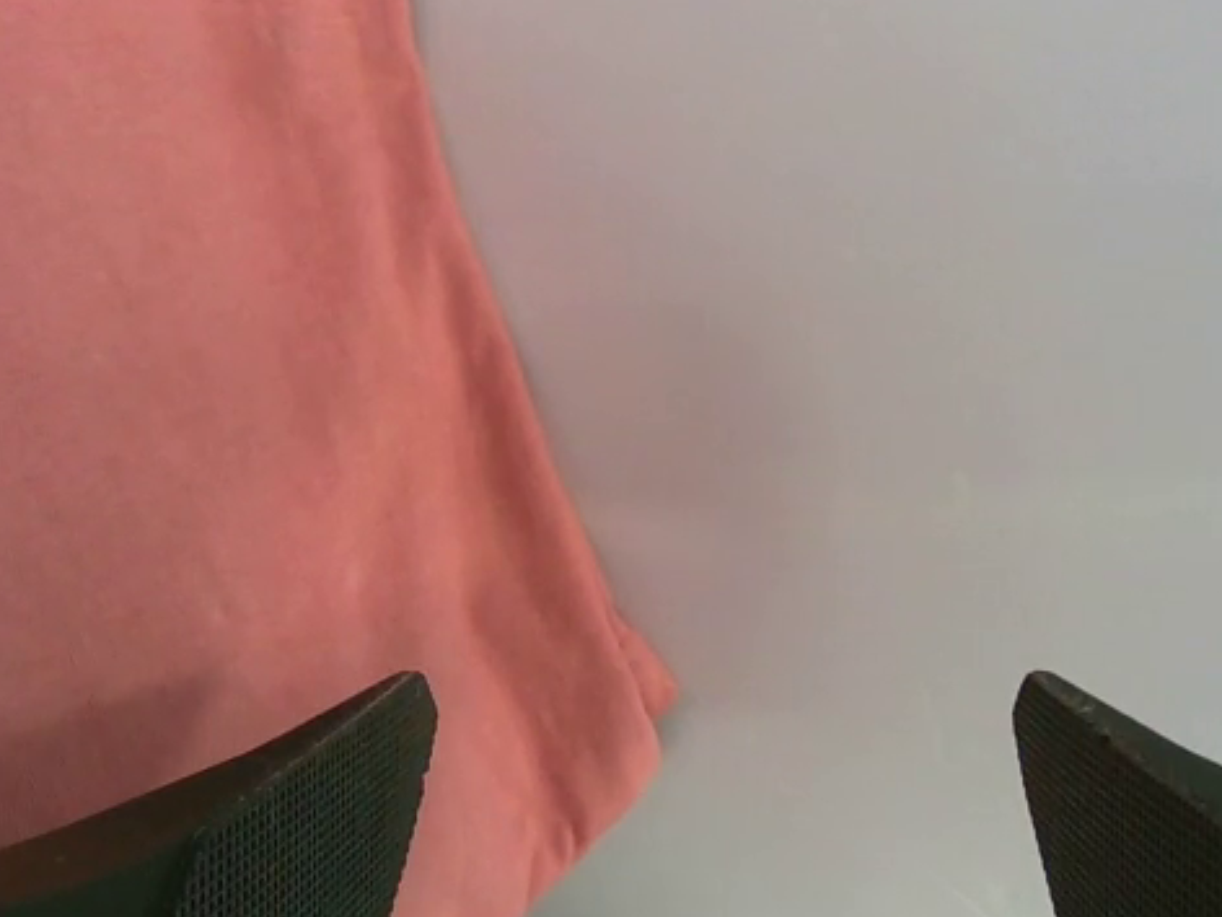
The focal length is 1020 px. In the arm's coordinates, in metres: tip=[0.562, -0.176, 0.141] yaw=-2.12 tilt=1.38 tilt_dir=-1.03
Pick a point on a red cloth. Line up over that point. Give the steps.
Red cloth: pixel (226, 470)
Spot straight below the gripper: (339, 697)
Gap right in the picture ≈ -0.026 m
Gap up in the picture ≈ 0.035 m
Picture right, in the arm's axes = (cos(yaw), sin(yaw)) = (cos(-2.12), sin(-2.12)) = (-0.522, -0.853)
Picture up, in the arm's axes = (-sin(yaw), cos(yaw)) = (0.853, -0.522)
Move = gap right × picture right + gap up × picture up = -0.026 × (-0.522, -0.853) + 0.035 × (0.853, -0.522) = (0.043, 0.004) m
Target = tip + move = (0.562, -0.176) + (0.043, 0.004) = (0.605, -0.172) m
Length of the move = √(0.043² + 0.004²) = 0.043 m
Lined up before moving (within 0.02 m)? 0.043 ≥ 0.02, so no
